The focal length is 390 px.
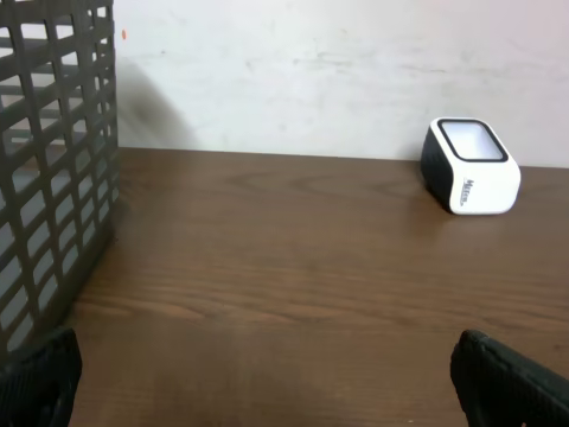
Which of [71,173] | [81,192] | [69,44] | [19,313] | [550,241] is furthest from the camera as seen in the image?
[550,241]

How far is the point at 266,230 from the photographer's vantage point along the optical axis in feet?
1.419

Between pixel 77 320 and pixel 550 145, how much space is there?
0.700 m

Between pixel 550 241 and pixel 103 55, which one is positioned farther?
pixel 550 241

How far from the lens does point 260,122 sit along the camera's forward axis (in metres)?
0.591

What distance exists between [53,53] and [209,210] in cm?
25.9

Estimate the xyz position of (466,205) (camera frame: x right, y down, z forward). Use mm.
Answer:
(222, -9, 482)

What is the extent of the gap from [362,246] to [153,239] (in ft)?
0.735

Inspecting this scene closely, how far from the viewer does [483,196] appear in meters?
0.477

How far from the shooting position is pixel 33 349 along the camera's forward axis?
0.076 metres

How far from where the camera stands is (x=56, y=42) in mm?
224

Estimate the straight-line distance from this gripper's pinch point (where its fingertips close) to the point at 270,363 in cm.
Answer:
20.4

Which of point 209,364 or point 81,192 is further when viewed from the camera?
point 81,192

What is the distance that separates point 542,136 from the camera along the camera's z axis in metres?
0.618

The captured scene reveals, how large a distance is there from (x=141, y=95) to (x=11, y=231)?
0.403m

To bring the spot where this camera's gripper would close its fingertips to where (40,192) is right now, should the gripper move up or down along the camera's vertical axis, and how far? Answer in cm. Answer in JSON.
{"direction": "up", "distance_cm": 4.8}

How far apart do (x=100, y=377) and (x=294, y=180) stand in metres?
0.353

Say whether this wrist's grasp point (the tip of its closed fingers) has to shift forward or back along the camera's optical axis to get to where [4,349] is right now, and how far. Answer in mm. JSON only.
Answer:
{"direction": "forward", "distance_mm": 111}

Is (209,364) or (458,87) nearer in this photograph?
(209,364)

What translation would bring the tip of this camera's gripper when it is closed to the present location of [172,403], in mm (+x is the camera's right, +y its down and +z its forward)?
(-69, 92, 155)

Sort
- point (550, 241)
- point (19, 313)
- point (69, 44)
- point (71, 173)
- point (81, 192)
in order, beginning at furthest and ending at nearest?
point (550, 241), point (81, 192), point (71, 173), point (69, 44), point (19, 313)

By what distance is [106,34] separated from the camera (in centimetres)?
30.5

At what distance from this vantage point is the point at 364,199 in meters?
0.508

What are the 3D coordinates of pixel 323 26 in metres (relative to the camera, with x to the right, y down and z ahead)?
(0.052, -0.253, 0.524)

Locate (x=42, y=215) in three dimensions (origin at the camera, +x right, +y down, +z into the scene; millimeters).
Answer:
(-153, 1, 234)

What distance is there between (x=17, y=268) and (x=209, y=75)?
0.407 metres

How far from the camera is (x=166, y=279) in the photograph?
35.2 cm
